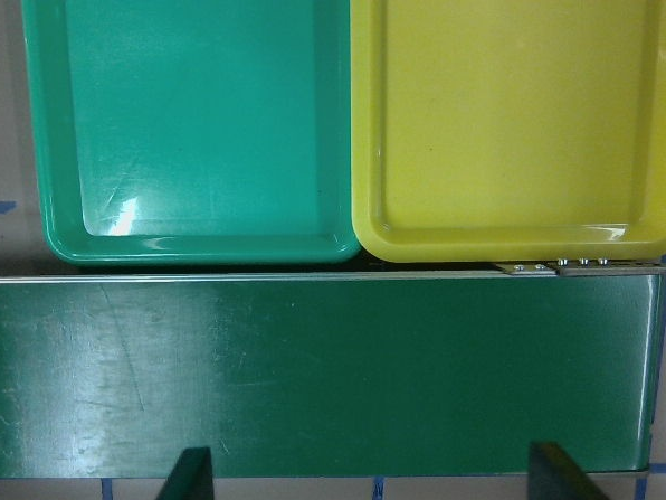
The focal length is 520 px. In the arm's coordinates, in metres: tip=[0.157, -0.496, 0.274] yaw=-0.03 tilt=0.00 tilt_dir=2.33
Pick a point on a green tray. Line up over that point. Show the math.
Green tray: at (190, 118)
Spot straight below the gripper: (347, 318)
Error right in the picture ≈ -0.119 m
Error up in the picture ≈ 0.152 m
Picture right, in the arm's axes = (cos(yaw), sin(yaw)) = (cos(-0.03), sin(-0.03)) = (1.000, -0.030)
Picture up, in the arm's axes = (-sin(yaw), cos(yaw)) = (0.030, 1.000)
Move = error right · picture right + error up · picture up = -0.119 · (1.000, -0.030) + 0.152 · (0.030, 1.000) = (-0.114, 0.156) m
Goal = tip + move = (0.157, -0.496) + (-0.114, 0.156) = (0.043, -0.340) m
Distance to move = √((-0.114)² + 0.156²) = 0.193 m
Lined up already (within 0.02 m)? 0.193 ≥ 0.02, so no
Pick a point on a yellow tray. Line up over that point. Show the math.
Yellow tray: at (519, 128)
Spot straight below the gripper: (347, 318)
Error right in the picture ≈ 0.141 m
Error up in the picture ≈ 0.137 m
Picture right, in the arm's axes = (cos(yaw), sin(yaw)) = (cos(-0.03), sin(-0.03)) = (1.000, -0.030)
Picture up, in the arm's axes = (-sin(yaw), cos(yaw)) = (0.030, 1.000)
Move = error right · picture right + error up · picture up = 0.141 · (1.000, -0.030) + 0.137 · (0.030, 1.000) = (0.145, 0.133) m
Goal = tip + move = (0.157, -0.496) + (0.145, 0.133) = (0.302, -0.363) m
Distance to move = √(0.145² + 0.133²) = 0.197 m
Lined up already (within 0.02 m)? 0.197 ≥ 0.02, so no
